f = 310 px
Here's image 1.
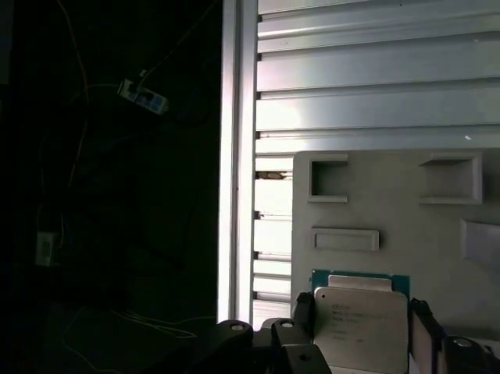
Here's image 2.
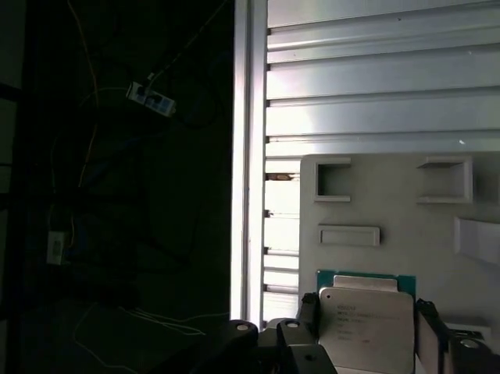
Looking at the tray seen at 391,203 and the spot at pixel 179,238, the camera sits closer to the tray seen at 391,203.
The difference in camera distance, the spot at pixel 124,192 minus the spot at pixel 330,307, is 42.8 in.
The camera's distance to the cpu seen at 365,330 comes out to 5.2 in.
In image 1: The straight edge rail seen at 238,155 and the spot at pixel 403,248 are 6.8 in apart.
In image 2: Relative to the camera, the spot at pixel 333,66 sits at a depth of 12.3 in.
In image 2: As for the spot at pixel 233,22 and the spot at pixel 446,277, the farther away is the spot at pixel 233,22.
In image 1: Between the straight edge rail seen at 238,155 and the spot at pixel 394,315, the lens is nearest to the spot at pixel 394,315.
